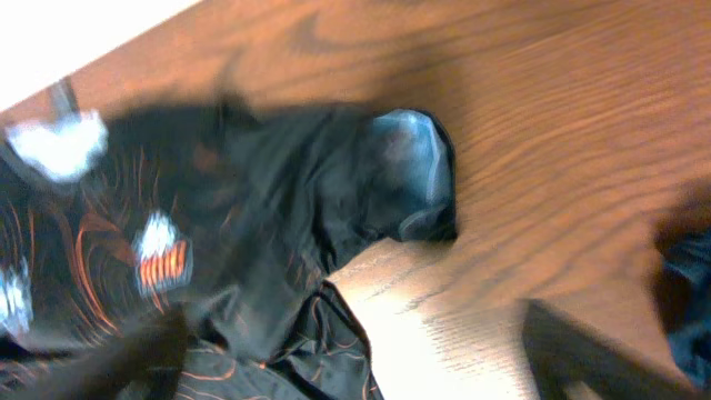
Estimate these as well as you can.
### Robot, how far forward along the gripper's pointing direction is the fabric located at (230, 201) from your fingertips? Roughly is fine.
235 millimeters

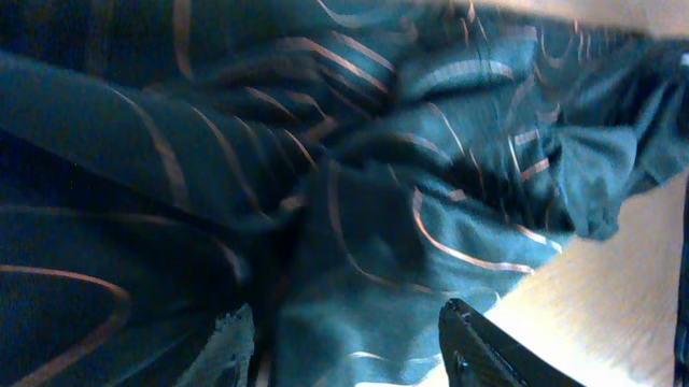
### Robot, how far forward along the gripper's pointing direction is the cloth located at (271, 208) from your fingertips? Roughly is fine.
29 millimeters

